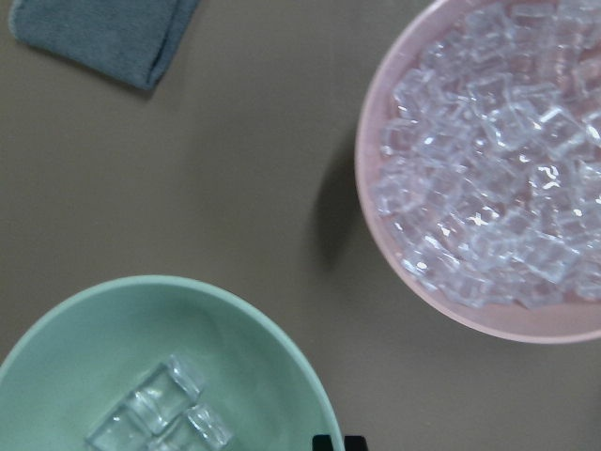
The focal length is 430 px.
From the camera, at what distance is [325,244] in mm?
329

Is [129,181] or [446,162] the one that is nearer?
[446,162]

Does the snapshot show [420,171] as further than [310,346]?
No

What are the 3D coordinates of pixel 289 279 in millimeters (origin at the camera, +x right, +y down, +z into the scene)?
(-9, 42, 332)

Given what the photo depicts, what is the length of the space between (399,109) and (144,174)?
0.644 ft

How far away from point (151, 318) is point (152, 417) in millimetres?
44

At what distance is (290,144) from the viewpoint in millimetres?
327

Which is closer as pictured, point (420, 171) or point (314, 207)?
point (420, 171)

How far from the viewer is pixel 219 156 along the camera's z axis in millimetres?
331

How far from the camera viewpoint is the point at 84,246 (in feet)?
1.116

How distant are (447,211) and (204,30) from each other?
0.727 ft

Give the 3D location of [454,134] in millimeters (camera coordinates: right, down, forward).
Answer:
(96, -56, 273)

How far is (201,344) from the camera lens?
0.195 m

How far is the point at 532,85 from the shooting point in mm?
268

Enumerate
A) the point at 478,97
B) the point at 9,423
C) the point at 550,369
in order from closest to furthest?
1. the point at 9,423
2. the point at 478,97
3. the point at 550,369

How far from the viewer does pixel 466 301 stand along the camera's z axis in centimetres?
24.9

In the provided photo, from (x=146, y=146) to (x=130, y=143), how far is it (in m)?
0.012

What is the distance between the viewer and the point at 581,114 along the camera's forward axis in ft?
0.870

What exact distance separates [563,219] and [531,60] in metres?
0.101

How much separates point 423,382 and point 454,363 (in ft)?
0.089

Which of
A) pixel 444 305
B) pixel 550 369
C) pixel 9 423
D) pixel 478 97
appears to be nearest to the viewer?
pixel 9 423

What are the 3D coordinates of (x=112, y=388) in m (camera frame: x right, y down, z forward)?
(-0.081, 0.071, 0.186)

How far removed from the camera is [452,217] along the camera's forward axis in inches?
10.75
